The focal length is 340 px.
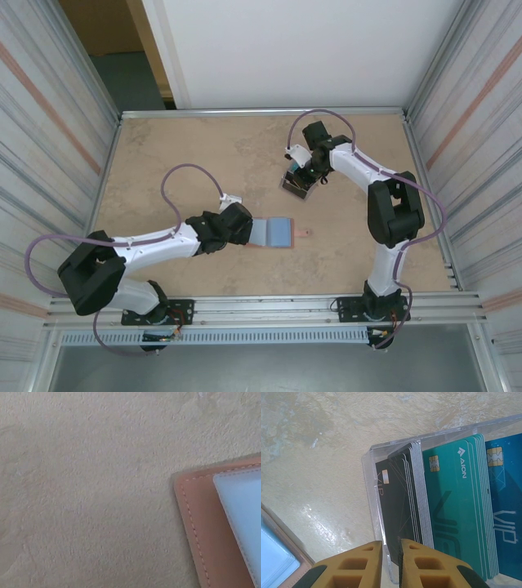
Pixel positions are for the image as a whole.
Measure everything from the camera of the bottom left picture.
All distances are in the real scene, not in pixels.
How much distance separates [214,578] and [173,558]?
0.74 inches

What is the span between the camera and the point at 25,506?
0.512 ft

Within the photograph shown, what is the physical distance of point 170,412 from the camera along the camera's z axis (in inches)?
6.55

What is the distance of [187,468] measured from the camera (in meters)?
0.16

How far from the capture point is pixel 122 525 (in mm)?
155

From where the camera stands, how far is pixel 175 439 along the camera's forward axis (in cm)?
16.4

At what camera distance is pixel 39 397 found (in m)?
0.17

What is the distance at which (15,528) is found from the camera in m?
0.15

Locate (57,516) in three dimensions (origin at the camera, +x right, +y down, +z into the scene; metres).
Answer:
(-0.034, 0.012, 0.155)

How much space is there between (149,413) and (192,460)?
0.03 metres

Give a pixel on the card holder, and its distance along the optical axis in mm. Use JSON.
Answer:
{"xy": [205, 549], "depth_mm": 153}

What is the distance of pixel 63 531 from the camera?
0.505 feet

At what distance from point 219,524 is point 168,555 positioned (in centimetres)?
2.6

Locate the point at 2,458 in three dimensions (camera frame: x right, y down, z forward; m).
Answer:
(-0.063, -0.016, 0.161)

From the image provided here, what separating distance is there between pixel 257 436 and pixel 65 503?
93 mm
